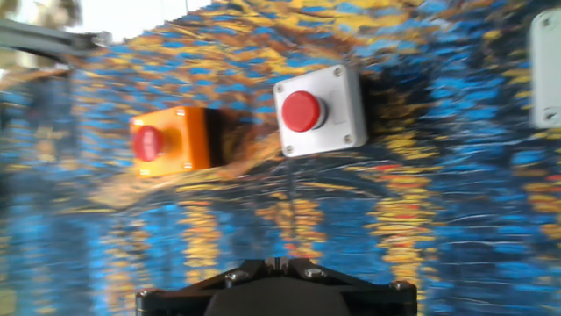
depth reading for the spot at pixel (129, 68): 22 inches
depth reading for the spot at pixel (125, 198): 22 inches
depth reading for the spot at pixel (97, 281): 24 inches
